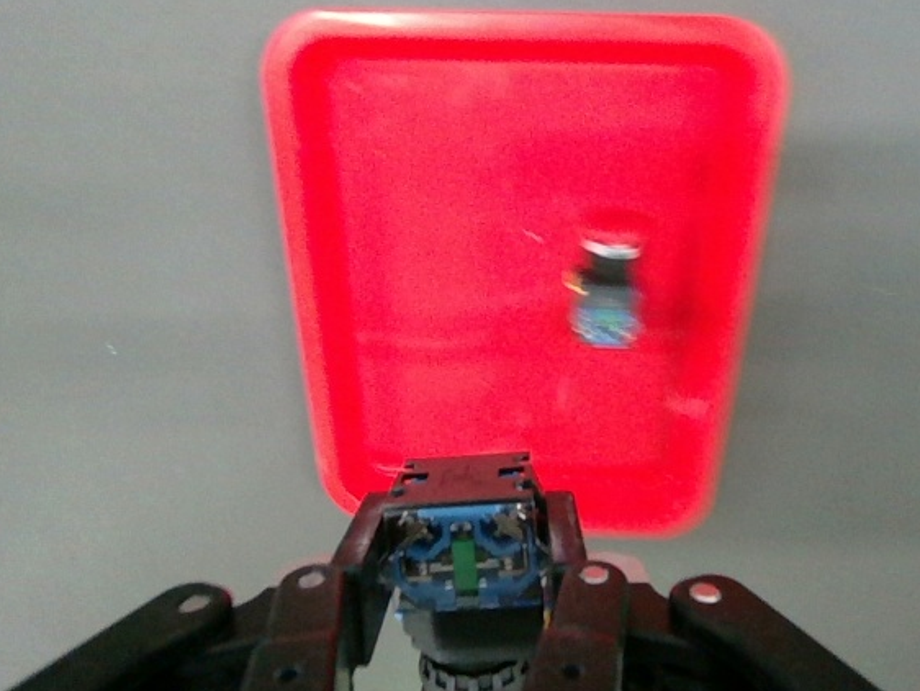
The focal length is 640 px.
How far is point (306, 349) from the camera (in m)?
0.400
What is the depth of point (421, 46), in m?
0.331
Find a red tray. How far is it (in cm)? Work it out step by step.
Pixel: (452, 148)
Edges: (290, 268), (753, 276)
Apparent span = sqrt((753 - 290)**2 + (276 - 268)**2) = 463 px
Actual span ~ 26.9 cm
Distance = focal length * actual span / apparent span = 640 * 26.9 / 463 = 37.2 cm
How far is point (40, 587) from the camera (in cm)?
53.9
